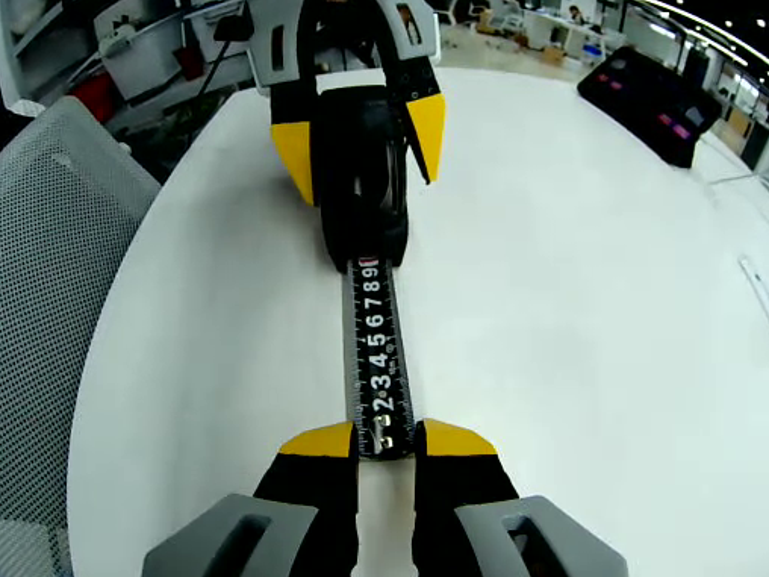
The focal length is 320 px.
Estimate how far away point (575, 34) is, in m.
2.601
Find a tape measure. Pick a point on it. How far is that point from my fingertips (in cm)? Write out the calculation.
Where the fingertips would meet: at (397, 410), depth ≈ 12.5 cm
Tape measure: at (382, 415), depth ≈ 11.9 cm
Ahead = object depth - fingertip depth = 11.9 - 12.5 = -0.6 cm
Right of the fingertips ≈ -0.6 cm
Down from the fingertips ≈ -0.1 cm
Total distance = √(ahead² + right² + down²) = √((-0.6)² + (-0.6)² + (-0.1)²) = 0.9 cm
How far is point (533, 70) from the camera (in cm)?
247.3
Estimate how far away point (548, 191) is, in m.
0.226
